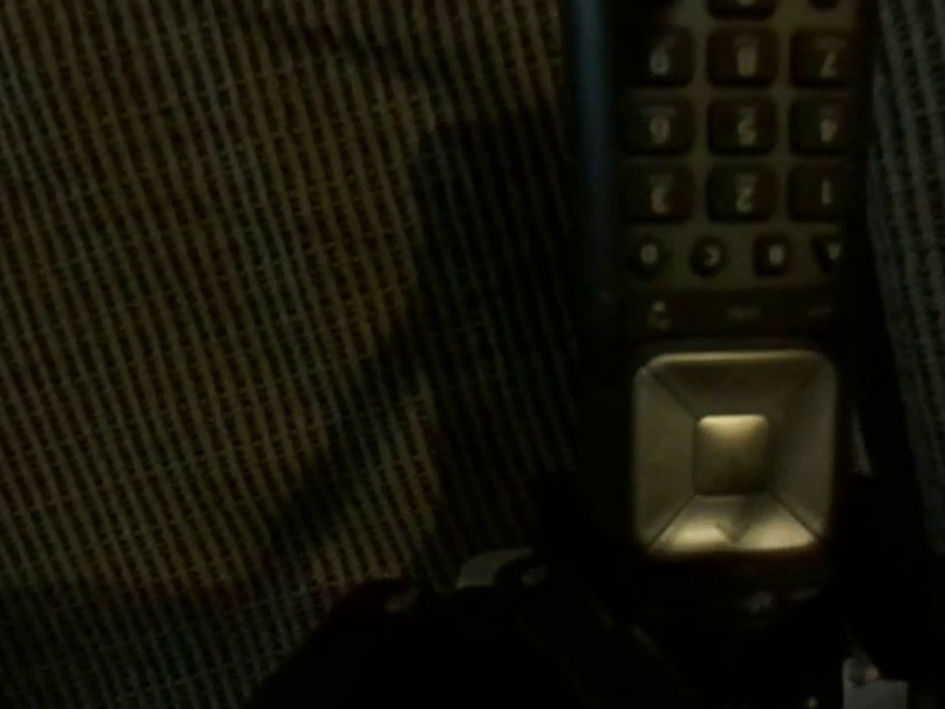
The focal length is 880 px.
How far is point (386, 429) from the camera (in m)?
0.230
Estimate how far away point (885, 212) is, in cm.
20.7
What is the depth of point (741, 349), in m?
0.136
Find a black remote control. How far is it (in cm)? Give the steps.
Position in the image: (718, 73)
Endpoints: (579, 276), (843, 276)
Apparent size = 843 - 579 = 264 px
Real size ≈ 4.1 cm
Distance = focal length · real size / apparent size = 880 · 4.1 / 264 = 13.7 cm
